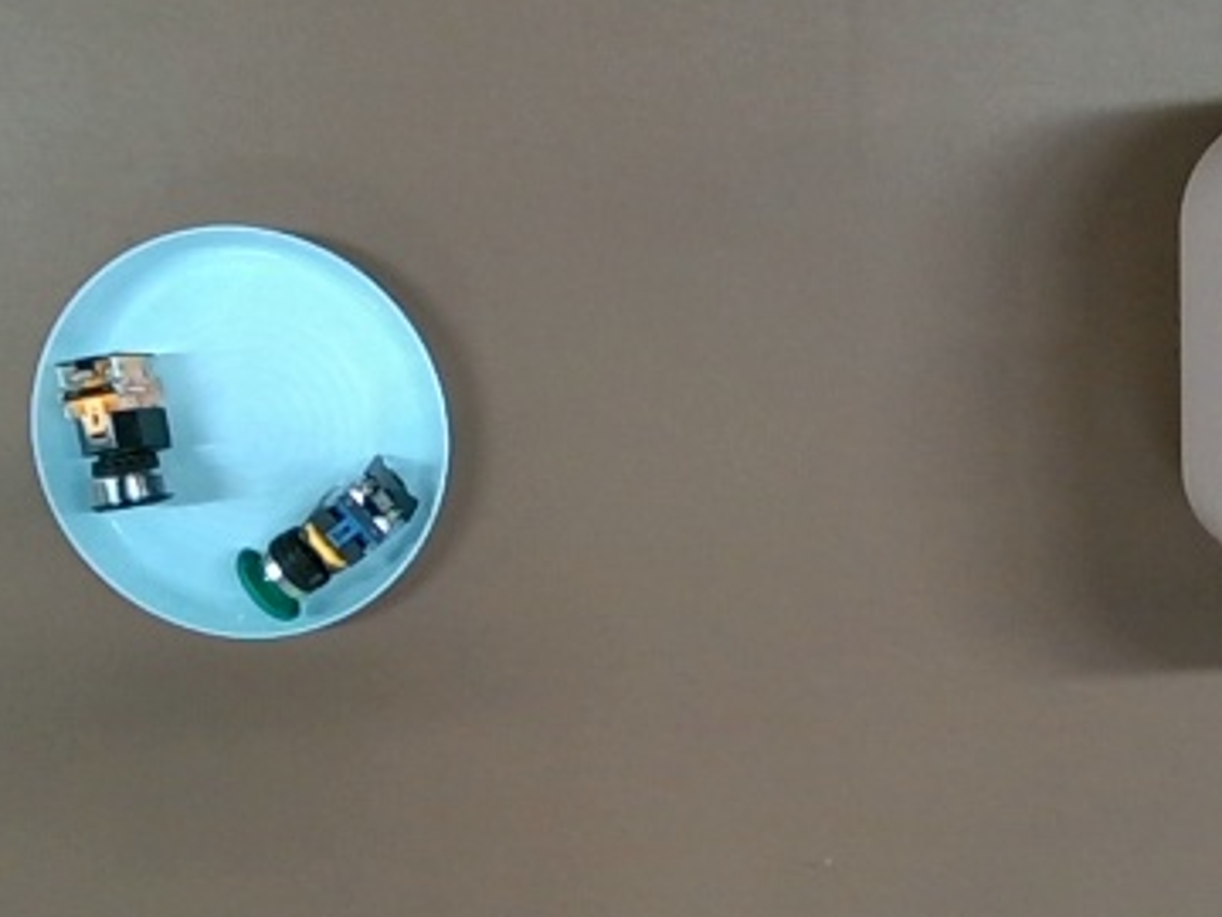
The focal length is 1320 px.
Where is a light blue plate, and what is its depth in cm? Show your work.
Position in the image: (293, 368)
Edges: (32, 433), (446, 433)
Apparent size = 446 - 32 = 414 px
Real size: about 18.7 cm
Distance = focal length * real size / apparent size = 1320 * 18.7 / 414 = 59.6 cm
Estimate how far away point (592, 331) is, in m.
0.586
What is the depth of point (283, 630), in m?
0.598
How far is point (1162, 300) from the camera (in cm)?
57.9
